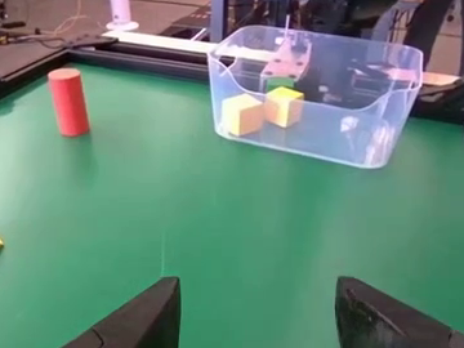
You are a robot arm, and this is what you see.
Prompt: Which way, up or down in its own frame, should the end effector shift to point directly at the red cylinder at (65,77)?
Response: up

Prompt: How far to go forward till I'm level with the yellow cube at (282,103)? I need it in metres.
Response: 0.301 m

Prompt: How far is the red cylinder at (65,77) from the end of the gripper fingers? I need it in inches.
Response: 14.4 in

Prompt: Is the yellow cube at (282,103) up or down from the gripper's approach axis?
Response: up

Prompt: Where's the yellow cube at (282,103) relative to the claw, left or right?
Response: right

